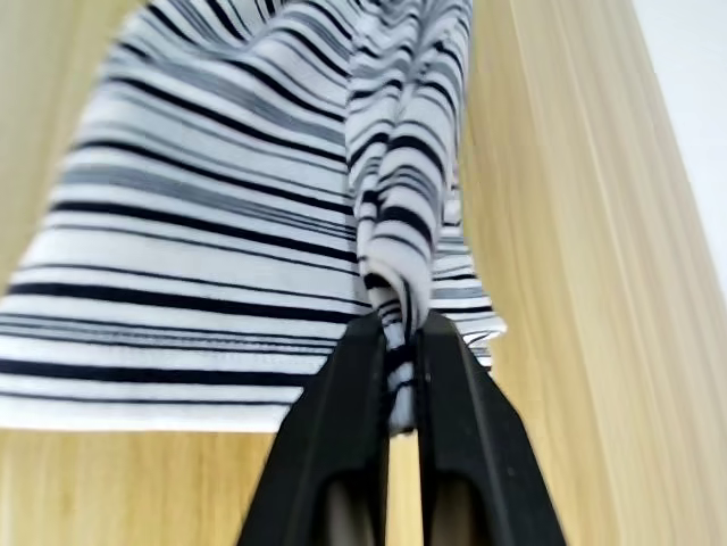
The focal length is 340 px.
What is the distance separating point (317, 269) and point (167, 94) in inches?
3.67

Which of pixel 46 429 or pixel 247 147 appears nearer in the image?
pixel 46 429

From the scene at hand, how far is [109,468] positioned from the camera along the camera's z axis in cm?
10.7

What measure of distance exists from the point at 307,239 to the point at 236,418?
7.2cm

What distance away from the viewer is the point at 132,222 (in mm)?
125

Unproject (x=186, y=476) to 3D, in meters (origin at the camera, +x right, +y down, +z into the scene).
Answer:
(-0.061, 0.060, 0.114)

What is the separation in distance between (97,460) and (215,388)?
3.9 cm

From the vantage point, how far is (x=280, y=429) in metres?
0.060

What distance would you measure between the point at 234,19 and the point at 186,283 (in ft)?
0.406

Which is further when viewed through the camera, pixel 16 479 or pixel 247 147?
pixel 247 147

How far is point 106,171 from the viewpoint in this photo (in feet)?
0.416

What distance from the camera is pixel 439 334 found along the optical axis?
0.075 meters

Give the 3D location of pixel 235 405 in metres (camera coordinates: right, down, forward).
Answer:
(-0.046, 0.038, 0.118)

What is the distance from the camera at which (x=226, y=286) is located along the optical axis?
5.00 inches

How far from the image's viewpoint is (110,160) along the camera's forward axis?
0.420 feet

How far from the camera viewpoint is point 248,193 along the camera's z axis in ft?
0.466

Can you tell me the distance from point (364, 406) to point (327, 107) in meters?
0.151

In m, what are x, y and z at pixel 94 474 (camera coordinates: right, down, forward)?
(-0.085, 0.056, 0.105)

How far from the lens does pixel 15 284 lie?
0.110 metres
